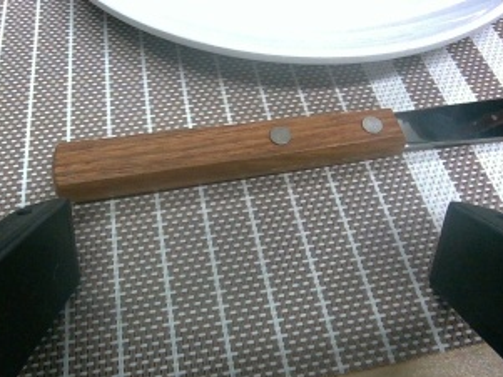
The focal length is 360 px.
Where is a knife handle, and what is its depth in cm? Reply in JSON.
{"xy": [226, 150], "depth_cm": 10.0}
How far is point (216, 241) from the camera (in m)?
0.100
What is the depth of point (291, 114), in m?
0.119
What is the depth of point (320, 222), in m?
0.102
